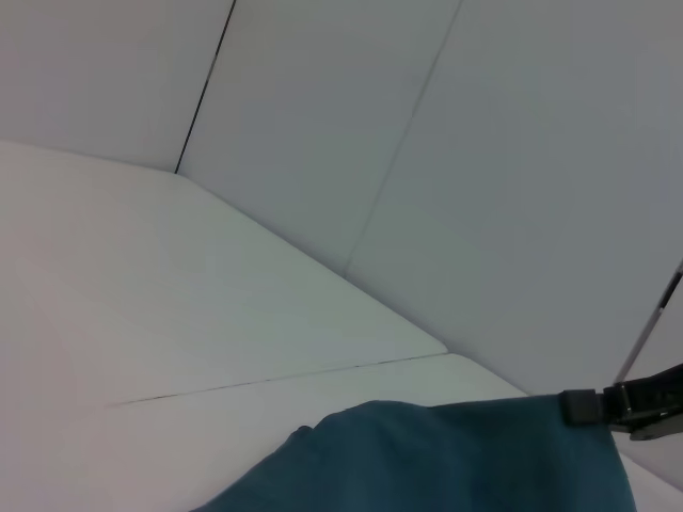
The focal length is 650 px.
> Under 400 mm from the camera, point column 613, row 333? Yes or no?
no
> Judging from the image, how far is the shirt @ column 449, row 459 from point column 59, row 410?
about 251 mm
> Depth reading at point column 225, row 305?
about 652 mm
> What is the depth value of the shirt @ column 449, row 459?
about 443 mm
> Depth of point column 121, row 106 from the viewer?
about 1006 mm
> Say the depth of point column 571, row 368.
about 760 mm
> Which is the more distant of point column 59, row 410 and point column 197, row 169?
point column 197, row 169
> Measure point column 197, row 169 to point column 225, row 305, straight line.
about 526 mm
